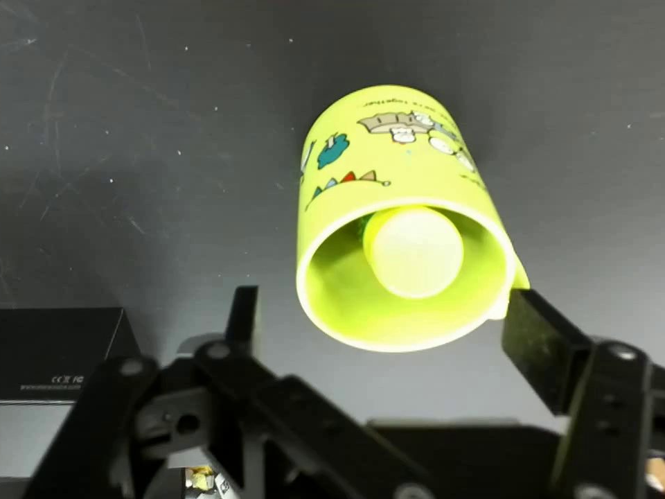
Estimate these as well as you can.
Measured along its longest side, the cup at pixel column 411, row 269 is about 12.6 centimeters.
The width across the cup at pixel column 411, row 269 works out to 8.0 centimeters.
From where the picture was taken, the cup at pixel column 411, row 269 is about 17.4 centimeters away.
